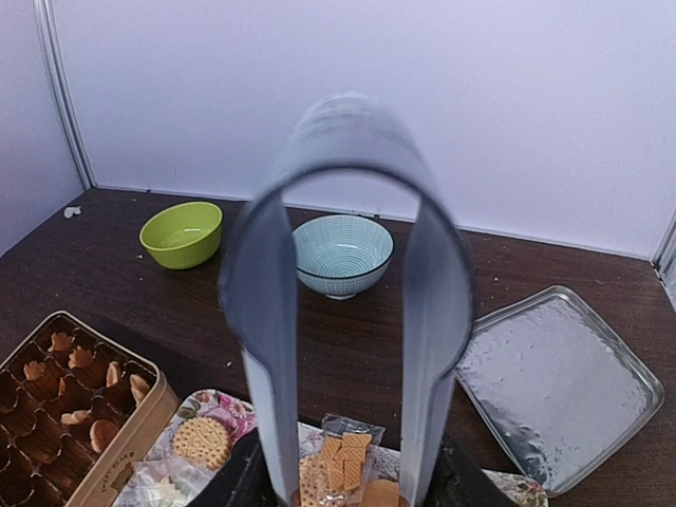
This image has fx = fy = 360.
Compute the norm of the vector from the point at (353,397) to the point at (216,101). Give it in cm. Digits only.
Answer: 48
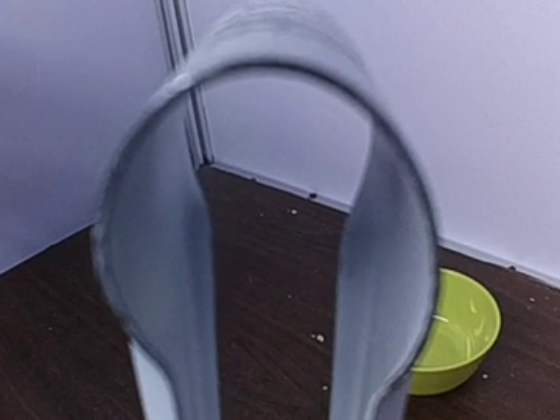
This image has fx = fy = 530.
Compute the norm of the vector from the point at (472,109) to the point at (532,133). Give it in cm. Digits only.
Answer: 6
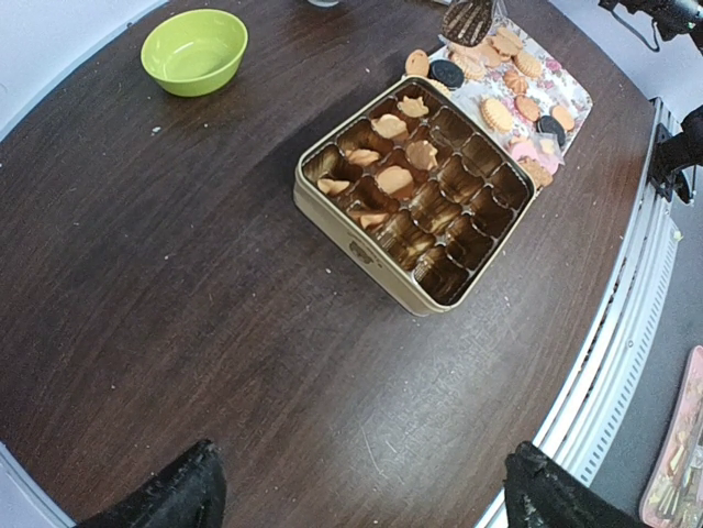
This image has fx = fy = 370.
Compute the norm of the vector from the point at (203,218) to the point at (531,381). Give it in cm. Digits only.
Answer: 38
